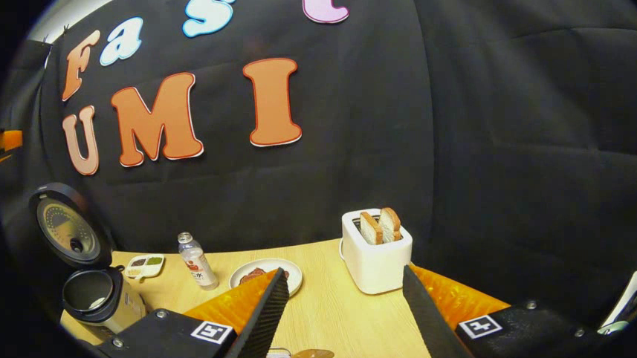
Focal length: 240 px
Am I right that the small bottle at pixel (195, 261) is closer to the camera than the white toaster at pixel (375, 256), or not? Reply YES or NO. NO
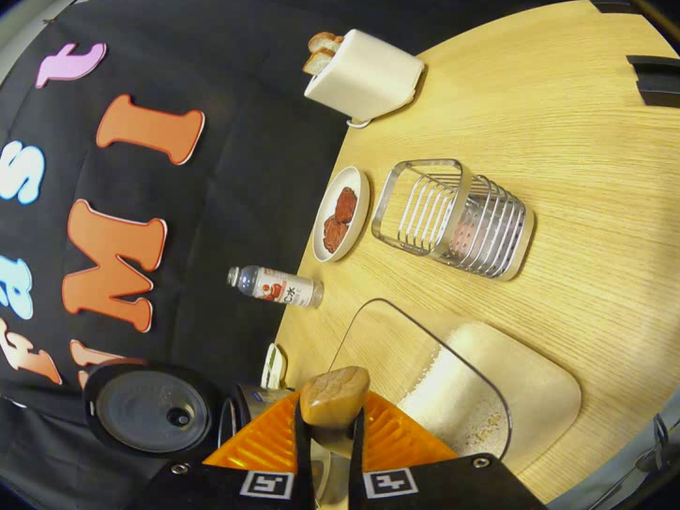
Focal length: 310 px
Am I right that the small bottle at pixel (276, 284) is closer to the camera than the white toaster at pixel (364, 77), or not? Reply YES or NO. NO
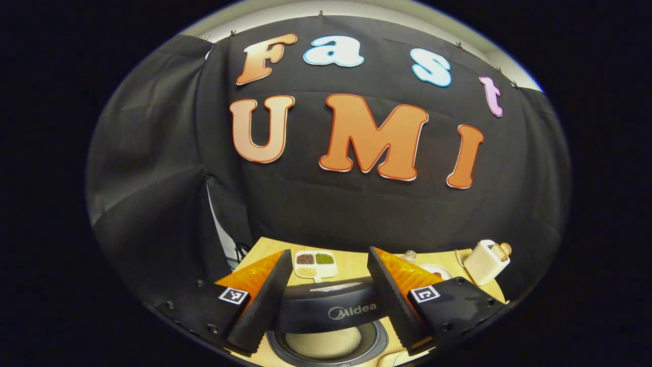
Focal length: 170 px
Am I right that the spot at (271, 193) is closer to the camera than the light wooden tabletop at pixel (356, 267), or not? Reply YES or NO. NO
